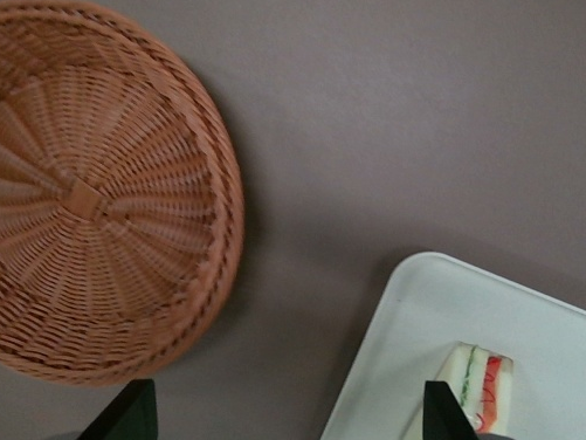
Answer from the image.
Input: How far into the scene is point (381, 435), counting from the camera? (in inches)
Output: approx. 15.3 inches
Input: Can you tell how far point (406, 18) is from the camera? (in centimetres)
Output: approx. 34.4 centimetres
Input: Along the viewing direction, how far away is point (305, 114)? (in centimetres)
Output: approx. 36.6 centimetres
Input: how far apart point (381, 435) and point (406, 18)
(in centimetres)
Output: approx. 34.7 centimetres
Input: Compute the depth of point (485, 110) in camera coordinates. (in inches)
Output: approx. 13.4 inches
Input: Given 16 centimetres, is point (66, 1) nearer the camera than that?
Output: no
